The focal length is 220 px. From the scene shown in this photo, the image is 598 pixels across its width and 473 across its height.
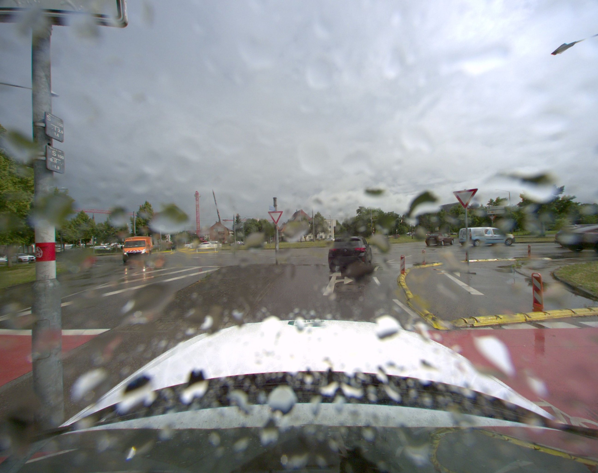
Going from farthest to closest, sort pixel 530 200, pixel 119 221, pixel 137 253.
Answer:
1. pixel 119 221
2. pixel 530 200
3. pixel 137 253

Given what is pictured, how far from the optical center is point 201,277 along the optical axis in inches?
330

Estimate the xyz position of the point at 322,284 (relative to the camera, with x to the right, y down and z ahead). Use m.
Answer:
(0.83, 2.12, 9.75)

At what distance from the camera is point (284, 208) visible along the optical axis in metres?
12.3

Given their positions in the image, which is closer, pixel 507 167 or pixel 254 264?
pixel 507 167

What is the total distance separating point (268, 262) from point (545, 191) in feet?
173

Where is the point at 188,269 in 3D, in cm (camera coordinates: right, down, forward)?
(-679, 203, 1330)

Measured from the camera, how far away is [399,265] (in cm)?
828

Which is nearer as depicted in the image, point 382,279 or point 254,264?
point 382,279

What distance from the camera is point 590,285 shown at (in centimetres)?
543

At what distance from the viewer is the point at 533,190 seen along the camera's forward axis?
4250 centimetres

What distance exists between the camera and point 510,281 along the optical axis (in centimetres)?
434

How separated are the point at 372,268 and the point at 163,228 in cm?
7601

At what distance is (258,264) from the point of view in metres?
12.9

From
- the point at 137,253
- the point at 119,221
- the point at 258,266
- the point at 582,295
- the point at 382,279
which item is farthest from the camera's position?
the point at 119,221

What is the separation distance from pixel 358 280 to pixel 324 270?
1.50 meters

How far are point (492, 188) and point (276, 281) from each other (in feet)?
28.3

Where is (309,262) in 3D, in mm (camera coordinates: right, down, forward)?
(270, 1199, 9938)

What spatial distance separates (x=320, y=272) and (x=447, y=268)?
543 centimetres

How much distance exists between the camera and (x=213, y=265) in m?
14.4

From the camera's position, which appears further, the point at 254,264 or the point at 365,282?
the point at 254,264

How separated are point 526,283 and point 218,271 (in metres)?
10.6

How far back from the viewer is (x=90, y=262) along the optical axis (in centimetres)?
205
